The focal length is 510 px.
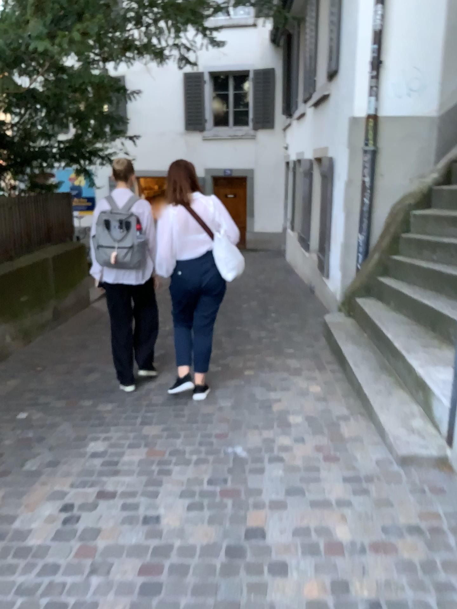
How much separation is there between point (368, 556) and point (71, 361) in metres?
3.36

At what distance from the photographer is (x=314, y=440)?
3012 mm

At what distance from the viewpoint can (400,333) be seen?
3953 mm

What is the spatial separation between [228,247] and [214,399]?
1114 mm

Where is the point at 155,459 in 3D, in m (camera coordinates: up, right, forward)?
(-0.91, -0.41, 2.88)

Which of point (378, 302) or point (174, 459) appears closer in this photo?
point (174, 459)

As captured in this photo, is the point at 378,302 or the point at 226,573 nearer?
the point at 226,573

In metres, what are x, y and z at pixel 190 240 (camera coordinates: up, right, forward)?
(0.38, -0.25, 3.44)

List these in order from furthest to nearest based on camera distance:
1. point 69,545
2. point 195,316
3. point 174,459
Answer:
point 195,316 > point 174,459 > point 69,545

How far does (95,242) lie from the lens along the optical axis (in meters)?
3.71

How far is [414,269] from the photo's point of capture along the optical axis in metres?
4.69

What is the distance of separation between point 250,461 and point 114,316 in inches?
64.5

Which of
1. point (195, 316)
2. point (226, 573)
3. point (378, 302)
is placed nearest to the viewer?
point (226, 573)

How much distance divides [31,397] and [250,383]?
1.67 metres

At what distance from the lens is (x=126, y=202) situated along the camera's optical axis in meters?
3.63

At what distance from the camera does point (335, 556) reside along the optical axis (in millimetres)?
2035

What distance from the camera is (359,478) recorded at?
2588 mm

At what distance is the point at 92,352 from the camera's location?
16.3 feet

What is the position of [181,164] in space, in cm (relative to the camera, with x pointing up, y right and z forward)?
(90, -31, 346)

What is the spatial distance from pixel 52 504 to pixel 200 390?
57.0 inches

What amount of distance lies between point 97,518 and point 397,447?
1589mm

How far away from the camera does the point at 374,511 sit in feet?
7.59

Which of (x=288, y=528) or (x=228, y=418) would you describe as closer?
(x=288, y=528)
